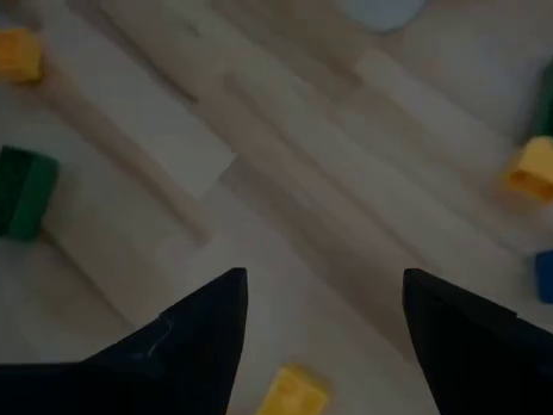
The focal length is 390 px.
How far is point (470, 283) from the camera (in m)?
0.232
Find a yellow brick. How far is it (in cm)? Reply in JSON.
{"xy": [552, 167], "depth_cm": 20.6}
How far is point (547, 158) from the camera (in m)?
0.207
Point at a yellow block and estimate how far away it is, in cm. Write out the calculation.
Pixel: (11, 60)
Edges: (11, 29), (11, 81)
Size in pixels = 81 - 29 = 52 px
Physical size ≈ 3.9 cm
Distance from the camera = focal length * physical size / size in pixels = 390 * 3.9 / 52 = 29.2 cm
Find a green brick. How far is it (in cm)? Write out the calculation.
Pixel: (24, 174)
Edges: (3, 236), (32, 152)
Size in pixels = sqrt((32 - 3)^2 + (236 - 152)^2) = 89 px
Physical size ≈ 6.2 cm
Distance from the camera = focal length * physical size / size in pixels = 390 * 6.2 / 89 = 27.2 cm
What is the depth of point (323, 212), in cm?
25.4
